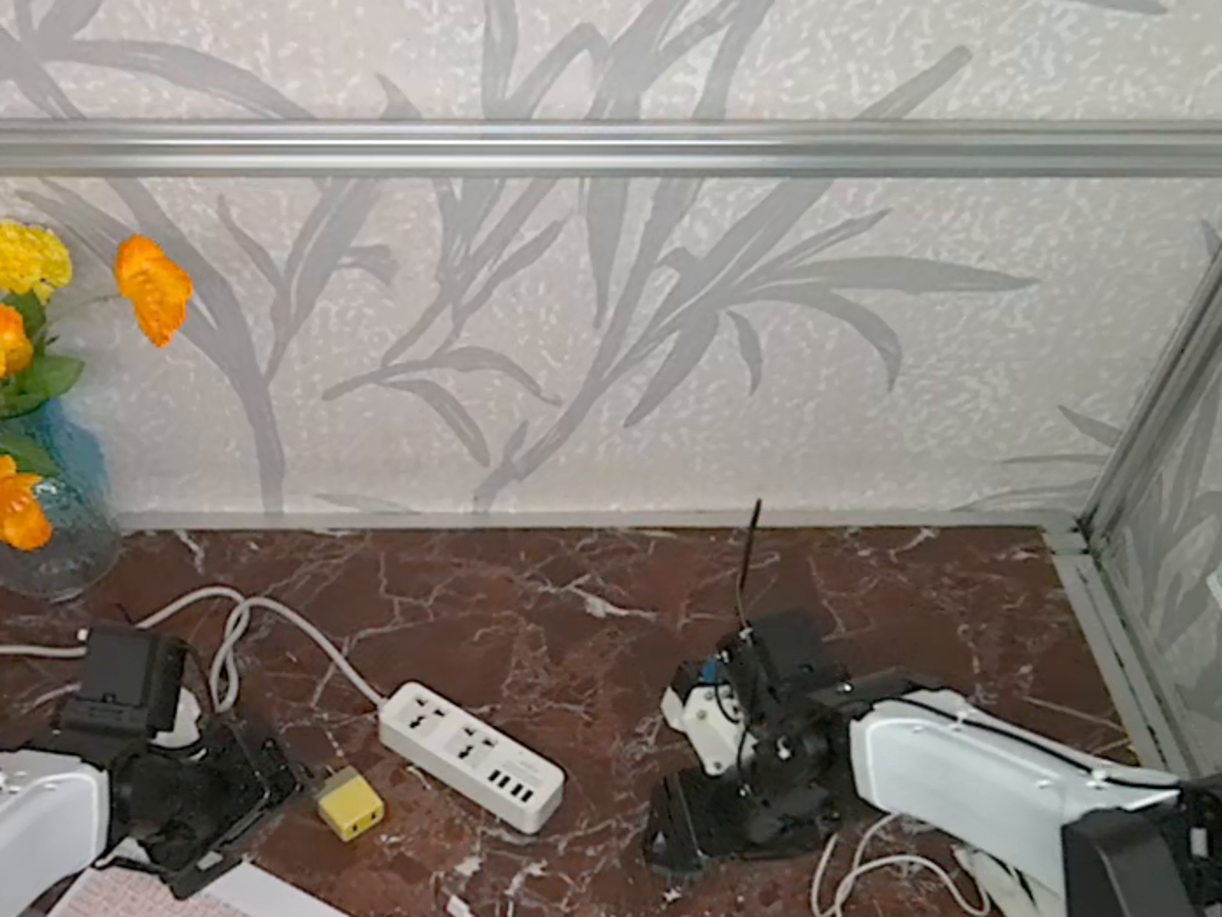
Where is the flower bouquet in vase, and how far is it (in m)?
(18, 481), 0.901 m
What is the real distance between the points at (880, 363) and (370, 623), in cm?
51.1
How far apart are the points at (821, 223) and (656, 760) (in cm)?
45.7
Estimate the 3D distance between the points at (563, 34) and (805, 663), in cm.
48.2
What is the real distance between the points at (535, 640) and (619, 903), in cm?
26.5
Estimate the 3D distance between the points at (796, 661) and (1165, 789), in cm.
27.2
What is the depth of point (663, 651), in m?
1.15
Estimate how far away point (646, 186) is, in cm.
101.3
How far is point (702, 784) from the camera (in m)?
0.89
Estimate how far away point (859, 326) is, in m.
1.11
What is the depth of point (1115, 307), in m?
1.10
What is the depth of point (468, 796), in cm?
103.4
